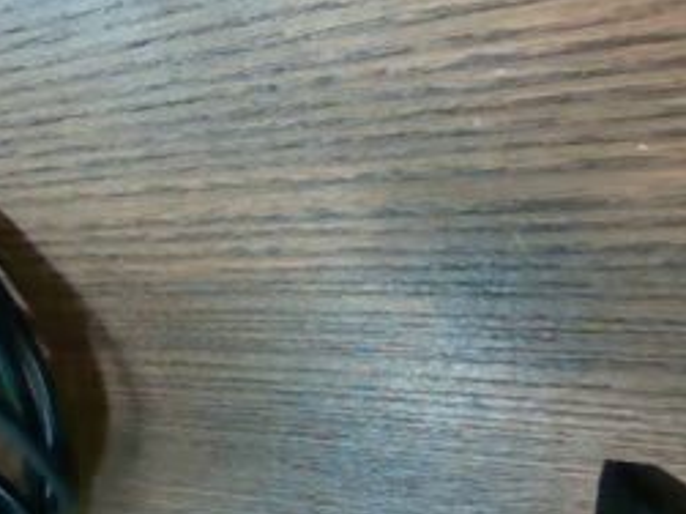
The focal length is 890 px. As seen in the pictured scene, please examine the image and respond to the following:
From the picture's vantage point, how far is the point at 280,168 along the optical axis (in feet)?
0.408

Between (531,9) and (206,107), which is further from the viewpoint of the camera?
(206,107)

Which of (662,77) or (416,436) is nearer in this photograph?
(662,77)

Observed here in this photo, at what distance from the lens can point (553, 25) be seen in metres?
0.100

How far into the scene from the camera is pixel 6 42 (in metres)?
0.132

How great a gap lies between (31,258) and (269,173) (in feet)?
0.178

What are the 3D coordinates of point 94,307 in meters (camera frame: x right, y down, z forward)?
(-0.044, 0.009, 0.154)

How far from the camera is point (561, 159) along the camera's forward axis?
0.108 metres

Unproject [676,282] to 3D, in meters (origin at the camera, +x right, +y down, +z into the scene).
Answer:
(0.040, 0.003, 0.111)

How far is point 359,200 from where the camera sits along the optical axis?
0.122 metres

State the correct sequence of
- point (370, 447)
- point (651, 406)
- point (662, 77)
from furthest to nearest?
point (370, 447), point (651, 406), point (662, 77)

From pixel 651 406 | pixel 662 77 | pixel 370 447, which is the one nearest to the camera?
pixel 662 77

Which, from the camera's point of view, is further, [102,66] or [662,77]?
[102,66]

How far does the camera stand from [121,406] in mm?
164

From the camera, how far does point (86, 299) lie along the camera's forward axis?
6.05 inches

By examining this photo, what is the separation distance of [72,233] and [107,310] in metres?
0.015

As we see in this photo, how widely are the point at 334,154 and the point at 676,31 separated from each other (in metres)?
0.045

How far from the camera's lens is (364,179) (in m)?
0.120

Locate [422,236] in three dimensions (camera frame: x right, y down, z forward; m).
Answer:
(0.011, -0.003, 0.122)

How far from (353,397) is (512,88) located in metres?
0.058

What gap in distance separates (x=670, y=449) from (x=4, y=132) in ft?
0.364

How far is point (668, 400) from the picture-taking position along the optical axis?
0.120 meters
